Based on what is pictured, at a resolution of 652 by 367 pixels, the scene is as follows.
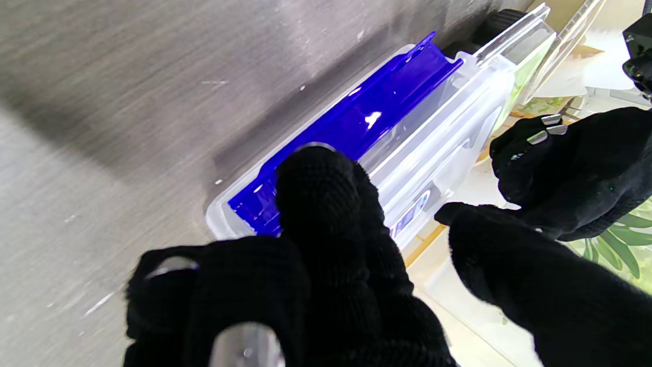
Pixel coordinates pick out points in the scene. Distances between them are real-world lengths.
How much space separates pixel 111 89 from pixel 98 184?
0.128 ft

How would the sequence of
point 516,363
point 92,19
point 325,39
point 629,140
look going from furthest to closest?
point 516,363
point 629,140
point 325,39
point 92,19

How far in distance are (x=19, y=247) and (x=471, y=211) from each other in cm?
15.2

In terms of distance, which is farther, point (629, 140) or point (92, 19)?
point (629, 140)

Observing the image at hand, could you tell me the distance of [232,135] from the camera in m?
0.159

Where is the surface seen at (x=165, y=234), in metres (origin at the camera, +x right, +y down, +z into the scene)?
(-0.084, 0.026, 0.165)

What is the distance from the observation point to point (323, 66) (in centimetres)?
18.2

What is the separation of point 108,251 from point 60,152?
0.059 meters

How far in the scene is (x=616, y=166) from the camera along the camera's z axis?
0.221 m

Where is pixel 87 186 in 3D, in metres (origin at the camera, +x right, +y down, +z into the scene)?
(-0.089, 0.001, 0.116)

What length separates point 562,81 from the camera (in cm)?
70.5

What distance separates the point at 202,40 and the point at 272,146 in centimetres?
7.9

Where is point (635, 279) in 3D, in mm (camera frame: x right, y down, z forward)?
(418, 131, 446)

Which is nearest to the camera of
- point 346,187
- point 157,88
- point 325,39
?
point 346,187

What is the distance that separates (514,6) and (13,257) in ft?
1.604

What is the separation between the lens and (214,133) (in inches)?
5.87

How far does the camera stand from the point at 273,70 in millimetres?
153

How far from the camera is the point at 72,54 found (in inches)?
3.49

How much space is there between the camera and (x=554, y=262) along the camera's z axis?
0.070 metres

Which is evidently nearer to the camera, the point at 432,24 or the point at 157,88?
the point at 157,88

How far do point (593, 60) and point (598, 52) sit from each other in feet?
0.101

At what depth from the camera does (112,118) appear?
10.9cm

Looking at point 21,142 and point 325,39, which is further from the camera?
point 325,39
